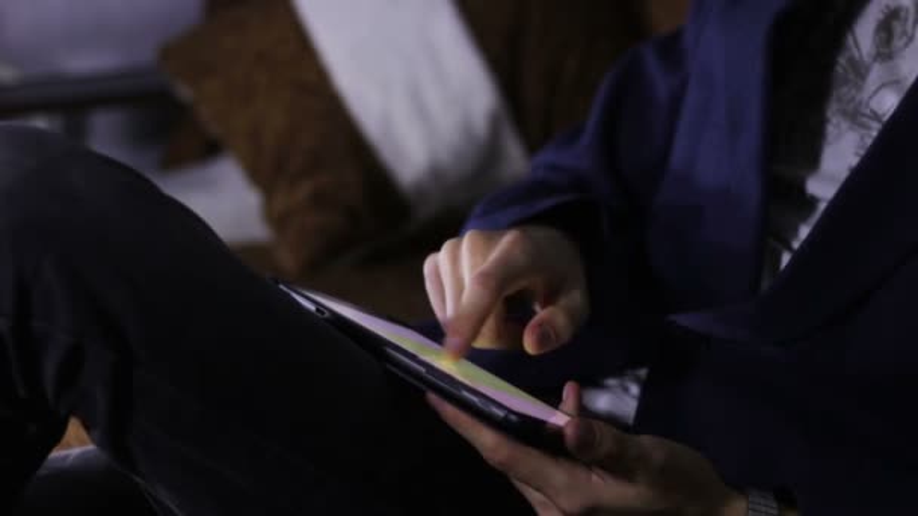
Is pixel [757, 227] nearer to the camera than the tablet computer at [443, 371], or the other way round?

the tablet computer at [443, 371]

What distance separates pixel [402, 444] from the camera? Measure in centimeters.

97.9 cm

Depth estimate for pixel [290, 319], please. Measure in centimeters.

96.0 cm

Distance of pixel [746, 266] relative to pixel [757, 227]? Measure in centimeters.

3.5 cm

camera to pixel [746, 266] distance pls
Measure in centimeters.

123.9 cm

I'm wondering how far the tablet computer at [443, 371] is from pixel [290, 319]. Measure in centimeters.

10.5 cm

